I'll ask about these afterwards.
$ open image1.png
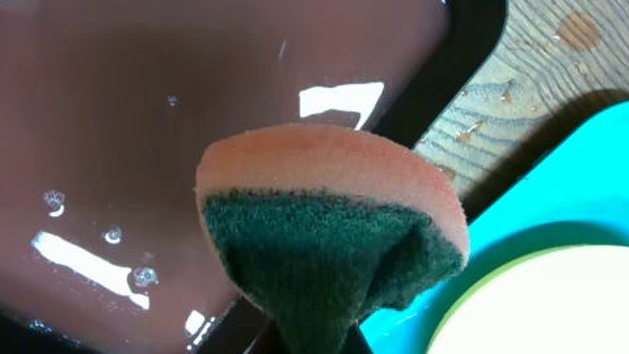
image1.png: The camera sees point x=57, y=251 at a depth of 211 mm.
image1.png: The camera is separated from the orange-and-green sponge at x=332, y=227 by 68 mm.
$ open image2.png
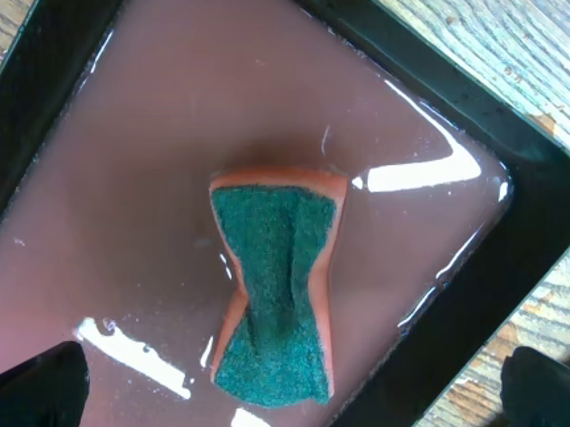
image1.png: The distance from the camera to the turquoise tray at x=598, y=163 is 237 mm.
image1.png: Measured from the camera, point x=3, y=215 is 201 mm away.
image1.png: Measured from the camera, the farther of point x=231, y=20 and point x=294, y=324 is point x=231, y=20.
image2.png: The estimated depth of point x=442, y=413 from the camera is 208 mm.
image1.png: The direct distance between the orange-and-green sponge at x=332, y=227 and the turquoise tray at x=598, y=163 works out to 231 mm.
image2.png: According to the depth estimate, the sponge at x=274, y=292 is 163 mm from the camera.
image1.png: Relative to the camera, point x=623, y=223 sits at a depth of 254 mm.
